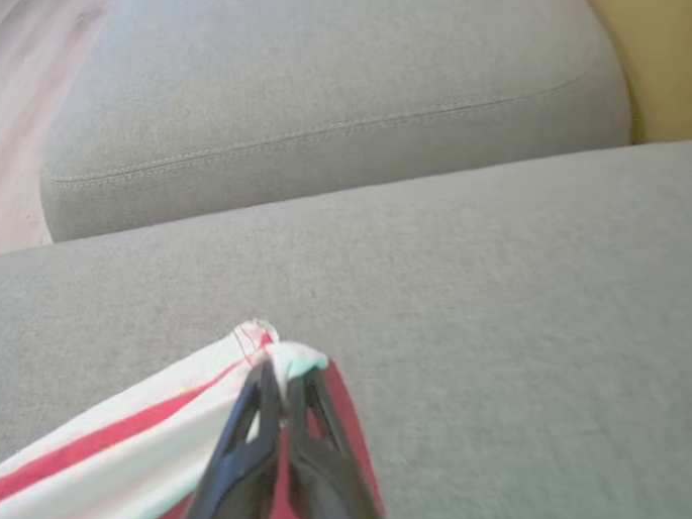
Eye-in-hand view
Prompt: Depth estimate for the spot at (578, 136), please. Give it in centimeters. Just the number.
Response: 44.9

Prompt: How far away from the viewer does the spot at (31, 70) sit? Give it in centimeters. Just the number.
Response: 151.8

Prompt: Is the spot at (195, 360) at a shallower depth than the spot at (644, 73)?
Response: yep

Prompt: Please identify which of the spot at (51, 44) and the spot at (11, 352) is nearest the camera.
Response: spot at (11, 352)

